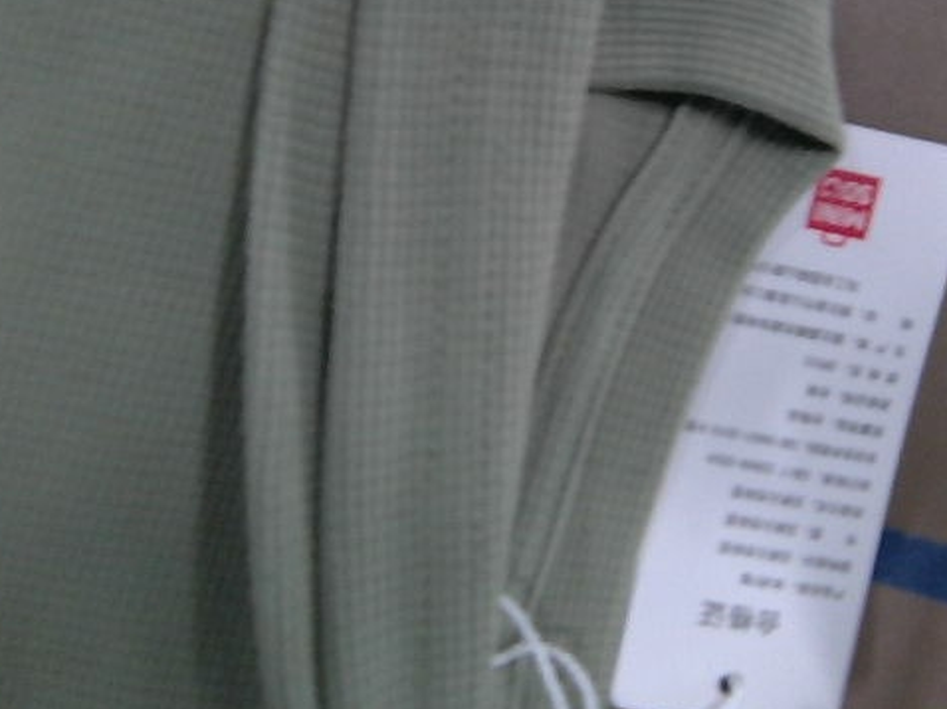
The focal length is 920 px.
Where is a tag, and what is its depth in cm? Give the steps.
Pixel: (767, 519)
Edge pixels: (729, 674), (867, 128)
Size in the image = sqrt((867 - 729)**2 + (674 - 128)**2) = 563 px
True size ~ 9.3 cm
Depth = focal length * true size / size in the image = 920 * 9.3 / 563 = 15.2 cm
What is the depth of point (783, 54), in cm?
13.7
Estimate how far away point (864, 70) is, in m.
0.15
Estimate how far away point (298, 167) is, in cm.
13.2
